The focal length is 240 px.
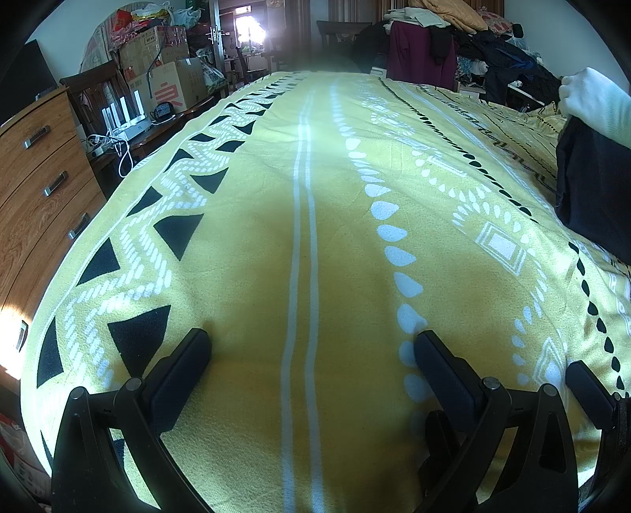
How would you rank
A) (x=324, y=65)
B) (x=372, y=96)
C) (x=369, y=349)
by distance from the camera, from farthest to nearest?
(x=324, y=65) > (x=372, y=96) > (x=369, y=349)

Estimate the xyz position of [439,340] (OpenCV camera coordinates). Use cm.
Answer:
(5.5, 3.4, 9.4)

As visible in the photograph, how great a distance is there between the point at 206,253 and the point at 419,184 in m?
0.181

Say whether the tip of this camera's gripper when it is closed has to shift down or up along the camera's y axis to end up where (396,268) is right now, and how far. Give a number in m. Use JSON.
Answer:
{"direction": "up", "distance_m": 0.032}

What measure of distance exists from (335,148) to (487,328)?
0.223 meters

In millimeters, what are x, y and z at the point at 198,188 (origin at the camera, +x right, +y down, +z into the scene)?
(-102, -66, 186)

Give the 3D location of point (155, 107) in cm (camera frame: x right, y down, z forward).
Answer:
(-77.6, -75.7, 79.3)

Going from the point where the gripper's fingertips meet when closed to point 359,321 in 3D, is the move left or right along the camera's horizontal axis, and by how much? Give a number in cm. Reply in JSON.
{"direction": "right", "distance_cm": 2.2}

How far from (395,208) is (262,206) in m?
0.095

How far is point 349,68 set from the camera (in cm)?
119.3

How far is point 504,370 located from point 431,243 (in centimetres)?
9.1

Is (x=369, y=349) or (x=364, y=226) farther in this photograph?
(x=364, y=226)

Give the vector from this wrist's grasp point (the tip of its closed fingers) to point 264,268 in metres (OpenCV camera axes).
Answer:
(-0.028, -0.032, 0.001)

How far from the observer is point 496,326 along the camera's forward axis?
105 millimetres

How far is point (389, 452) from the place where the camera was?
7.3 centimetres

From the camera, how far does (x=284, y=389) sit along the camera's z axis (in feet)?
0.301

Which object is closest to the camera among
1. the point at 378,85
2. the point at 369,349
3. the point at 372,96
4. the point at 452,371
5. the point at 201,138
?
the point at 452,371

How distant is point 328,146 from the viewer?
0.814 ft

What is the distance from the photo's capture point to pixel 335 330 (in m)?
0.110

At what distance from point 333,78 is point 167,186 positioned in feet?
2.808

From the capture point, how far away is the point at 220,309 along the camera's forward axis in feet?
0.378

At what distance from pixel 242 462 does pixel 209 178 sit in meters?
0.220

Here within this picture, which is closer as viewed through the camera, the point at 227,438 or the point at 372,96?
the point at 227,438

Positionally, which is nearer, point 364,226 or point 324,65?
point 364,226

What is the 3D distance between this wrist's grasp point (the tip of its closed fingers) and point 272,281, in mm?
34

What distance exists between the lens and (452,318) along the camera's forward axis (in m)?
0.112

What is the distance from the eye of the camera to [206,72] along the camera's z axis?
1.150 meters
